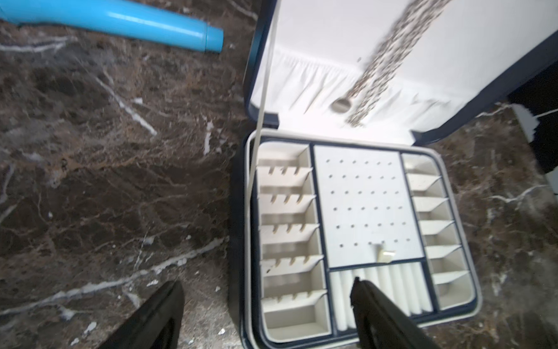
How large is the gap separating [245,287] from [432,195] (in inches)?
8.45

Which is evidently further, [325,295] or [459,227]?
[459,227]

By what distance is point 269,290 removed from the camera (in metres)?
0.16

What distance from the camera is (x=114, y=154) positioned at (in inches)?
7.80

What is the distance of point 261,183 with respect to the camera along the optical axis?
0.568 ft

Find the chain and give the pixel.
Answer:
(385,55)

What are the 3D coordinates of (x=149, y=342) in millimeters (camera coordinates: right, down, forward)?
(-44, 52, 69)

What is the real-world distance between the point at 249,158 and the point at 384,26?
0.430 feet

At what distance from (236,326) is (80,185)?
7.22 inches

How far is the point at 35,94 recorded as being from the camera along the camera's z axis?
18.7 centimetres

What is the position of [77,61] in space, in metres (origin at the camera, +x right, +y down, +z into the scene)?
(-0.212, -0.112, 0.208)

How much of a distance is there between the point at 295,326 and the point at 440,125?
0.854 feet

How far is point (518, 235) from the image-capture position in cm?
38.5

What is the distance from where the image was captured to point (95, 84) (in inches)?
8.19

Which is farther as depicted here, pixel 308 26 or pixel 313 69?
pixel 313 69

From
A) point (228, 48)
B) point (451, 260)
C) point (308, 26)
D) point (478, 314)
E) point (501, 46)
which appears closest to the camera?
point (308, 26)

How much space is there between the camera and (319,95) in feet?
0.61

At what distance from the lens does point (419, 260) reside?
20.2cm
